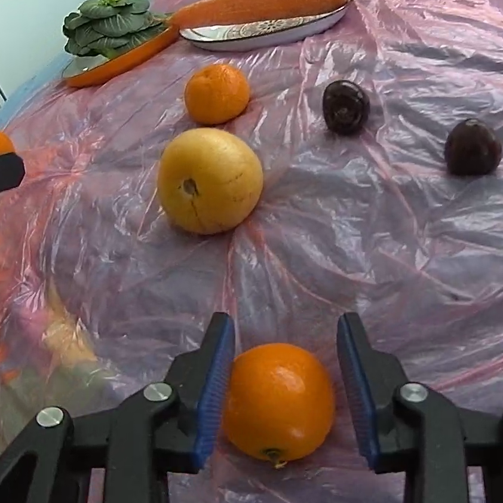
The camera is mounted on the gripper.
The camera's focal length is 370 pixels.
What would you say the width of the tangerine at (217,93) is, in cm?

4.4cm

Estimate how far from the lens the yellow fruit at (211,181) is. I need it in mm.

Looks like 156mm.

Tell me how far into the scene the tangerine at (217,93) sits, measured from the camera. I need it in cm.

Somewhere near 22.3cm.

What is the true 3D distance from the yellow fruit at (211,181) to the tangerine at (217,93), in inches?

My estimate is 3.7in.

